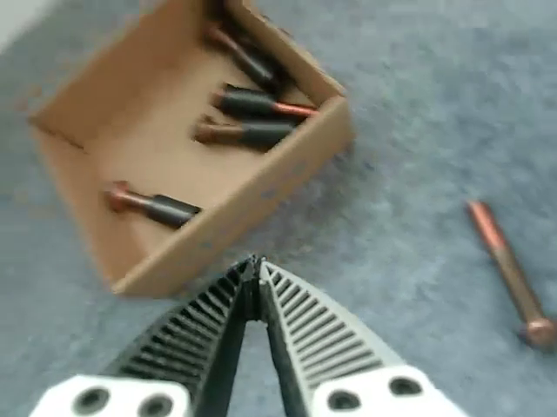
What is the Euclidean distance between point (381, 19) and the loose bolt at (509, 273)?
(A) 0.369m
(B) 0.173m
B
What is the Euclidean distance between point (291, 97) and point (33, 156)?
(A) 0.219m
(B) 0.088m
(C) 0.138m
A
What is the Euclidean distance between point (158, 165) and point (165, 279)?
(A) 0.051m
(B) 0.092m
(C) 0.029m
B
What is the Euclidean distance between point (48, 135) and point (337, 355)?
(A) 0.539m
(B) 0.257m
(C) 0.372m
B
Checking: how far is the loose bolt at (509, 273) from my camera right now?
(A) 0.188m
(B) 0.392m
A
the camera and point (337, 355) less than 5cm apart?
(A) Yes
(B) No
B
